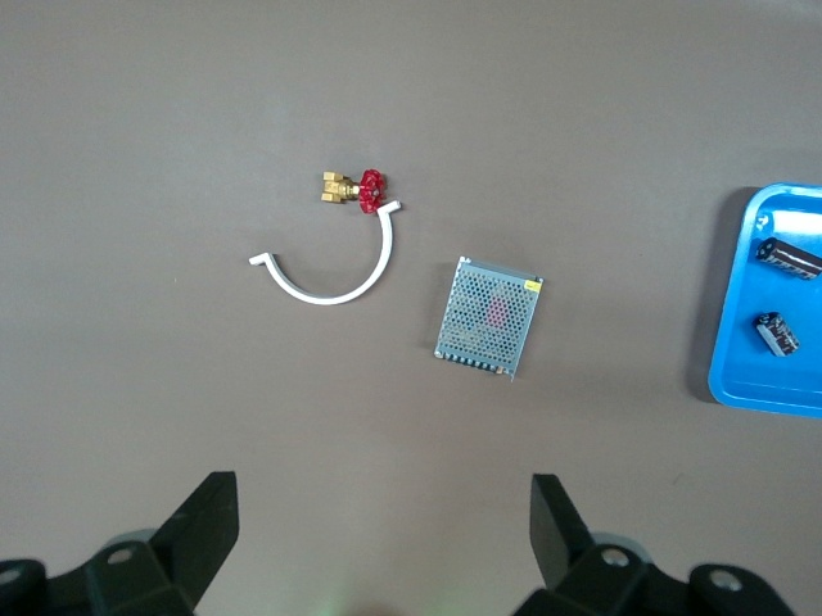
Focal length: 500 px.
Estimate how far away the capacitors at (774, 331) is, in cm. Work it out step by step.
Actual size: about 5.6 cm
Endpoints: (762, 314), (790, 354)
Size in pixels = sqrt((790 - 762)^2 + (354 - 314)^2) = 49 px
Distance = focal length * actual size / size in pixels = 500 * 5.6 / 49 = 57.1 cm
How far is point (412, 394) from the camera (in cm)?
65.0
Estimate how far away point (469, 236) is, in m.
0.613
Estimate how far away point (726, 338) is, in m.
0.575
